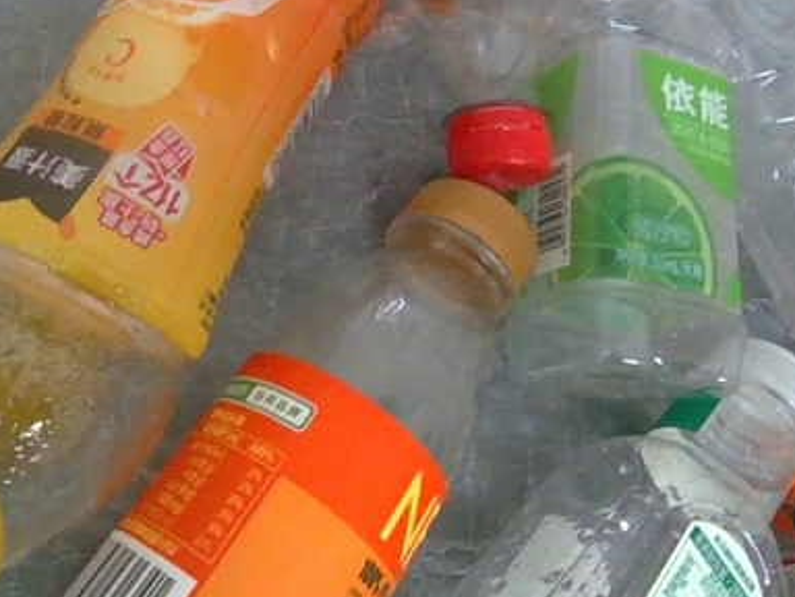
<question>Would the claim 'the orange juice bottle at pixel (179, 173) sits to the left of the green-label bottle at pixel (644, 173) from the camera's view' be accurate?</question>
<answer>yes</answer>
<question>Suppose the image is rotated so its left edge becomes the top edge. Would the orange-label bottle at pixel (282, 515) be above or below the green-label bottle at pixel (644, 173)?</question>
<answer>above</answer>
<question>Treating the picture as a map oriented with south at the top, which is further south: the orange-label bottle at pixel (282, 515) or the green-label bottle at pixel (644, 173)?</question>
<answer>the green-label bottle</answer>
